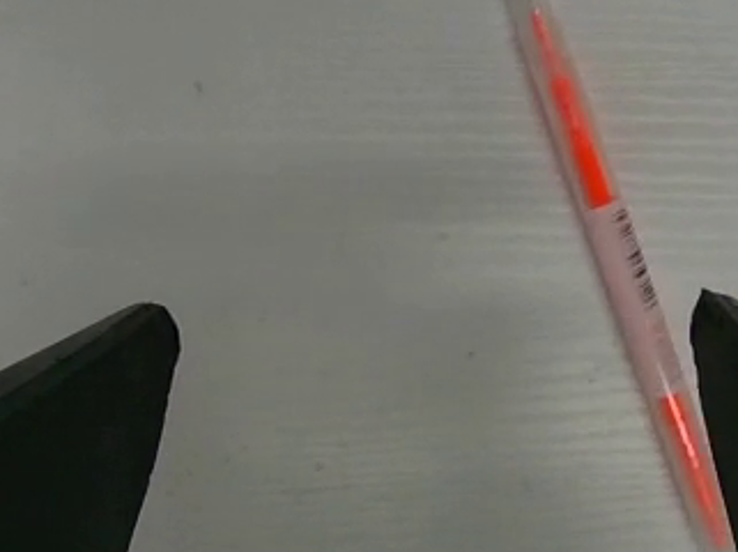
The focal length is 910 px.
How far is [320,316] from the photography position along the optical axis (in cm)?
21.7

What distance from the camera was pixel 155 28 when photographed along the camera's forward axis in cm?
20.2

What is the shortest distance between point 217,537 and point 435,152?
108 mm

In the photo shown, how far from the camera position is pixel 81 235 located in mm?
214

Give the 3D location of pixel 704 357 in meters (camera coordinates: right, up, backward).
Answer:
(0.054, -0.013, -0.143)

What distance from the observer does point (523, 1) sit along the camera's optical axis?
197mm

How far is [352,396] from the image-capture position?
0.728 ft

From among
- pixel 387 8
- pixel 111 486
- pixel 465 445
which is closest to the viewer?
pixel 111 486

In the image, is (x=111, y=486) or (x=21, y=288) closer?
(x=111, y=486)

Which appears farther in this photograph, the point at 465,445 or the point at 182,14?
the point at 465,445

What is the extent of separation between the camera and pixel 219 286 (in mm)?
216

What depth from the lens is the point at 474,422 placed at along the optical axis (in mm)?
223

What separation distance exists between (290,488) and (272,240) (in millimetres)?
62

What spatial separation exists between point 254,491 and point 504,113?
10.9cm

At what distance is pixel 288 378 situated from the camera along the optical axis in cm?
22.1

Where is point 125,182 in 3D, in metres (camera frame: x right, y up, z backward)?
(-0.055, 0.021, -0.210)

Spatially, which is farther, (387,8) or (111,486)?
(387,8)

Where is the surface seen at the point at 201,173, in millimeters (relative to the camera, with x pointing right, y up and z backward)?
(-38, 23, -209)

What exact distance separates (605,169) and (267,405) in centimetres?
9.8

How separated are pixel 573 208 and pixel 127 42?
10.7cm

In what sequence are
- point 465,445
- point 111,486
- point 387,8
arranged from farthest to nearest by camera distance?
1. point 465,445
2. point 387,8
3. point 111,486

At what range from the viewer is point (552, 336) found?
0.217m

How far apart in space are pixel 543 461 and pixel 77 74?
142 millimetres
